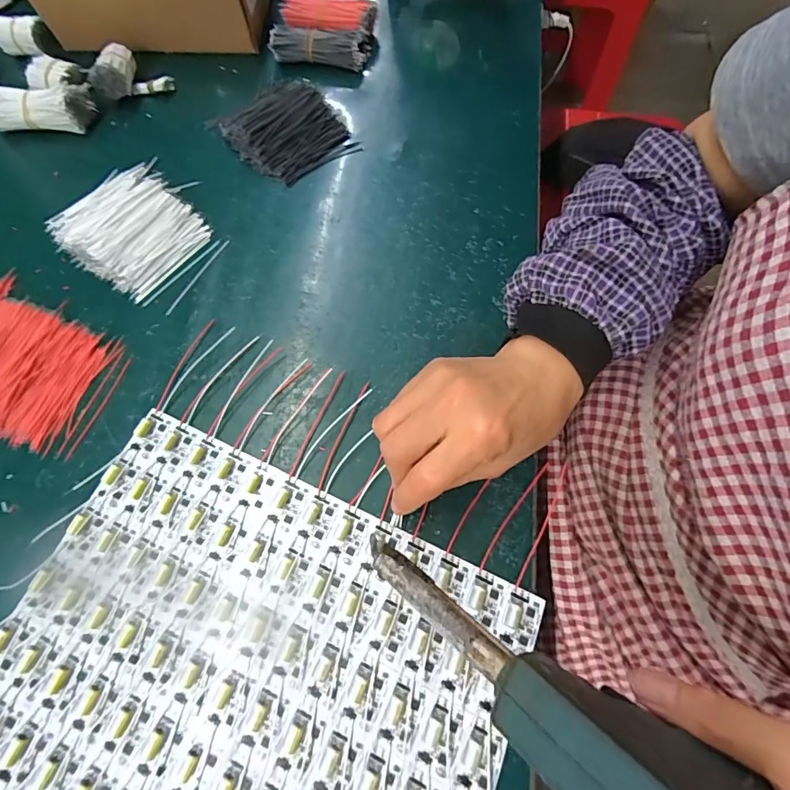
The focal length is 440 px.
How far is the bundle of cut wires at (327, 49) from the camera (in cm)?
45.7
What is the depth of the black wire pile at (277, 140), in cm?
41.9
